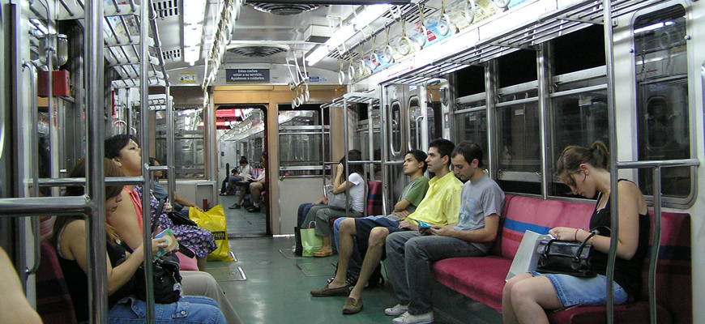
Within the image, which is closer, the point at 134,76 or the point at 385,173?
the point at 134,76

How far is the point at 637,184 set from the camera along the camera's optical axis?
339 centimetres

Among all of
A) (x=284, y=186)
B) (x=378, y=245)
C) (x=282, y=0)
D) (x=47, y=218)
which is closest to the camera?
(x=47, y=218)

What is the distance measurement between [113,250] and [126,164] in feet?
4.30

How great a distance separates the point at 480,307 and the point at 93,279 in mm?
3298

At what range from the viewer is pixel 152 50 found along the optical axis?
25.8 ft

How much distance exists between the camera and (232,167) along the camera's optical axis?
1005 inches

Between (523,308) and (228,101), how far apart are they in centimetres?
704

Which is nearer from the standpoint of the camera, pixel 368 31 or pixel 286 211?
pixel 368 31

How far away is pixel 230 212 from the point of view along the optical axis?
14.5m

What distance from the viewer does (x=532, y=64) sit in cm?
450

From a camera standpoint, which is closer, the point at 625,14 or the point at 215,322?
the point at 215,322

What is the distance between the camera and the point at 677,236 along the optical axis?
3008 mm

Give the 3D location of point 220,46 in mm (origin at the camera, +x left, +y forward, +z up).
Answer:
(1324, 6078, 1161)

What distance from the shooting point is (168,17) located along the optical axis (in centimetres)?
593

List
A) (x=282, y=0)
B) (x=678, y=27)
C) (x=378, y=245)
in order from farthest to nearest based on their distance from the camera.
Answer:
(x=378, y=245) > (x=282, y=0) > (x=678, y=27)

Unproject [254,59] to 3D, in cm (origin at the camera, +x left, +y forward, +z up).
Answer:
(150, 927, 157)

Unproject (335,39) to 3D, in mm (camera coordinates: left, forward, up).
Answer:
(202, 7027, 1427)

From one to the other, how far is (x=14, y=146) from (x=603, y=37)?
3.30m

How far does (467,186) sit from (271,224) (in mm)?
5482

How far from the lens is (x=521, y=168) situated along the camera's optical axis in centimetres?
474

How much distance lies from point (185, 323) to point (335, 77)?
23.7ft

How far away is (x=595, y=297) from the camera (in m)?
2.96
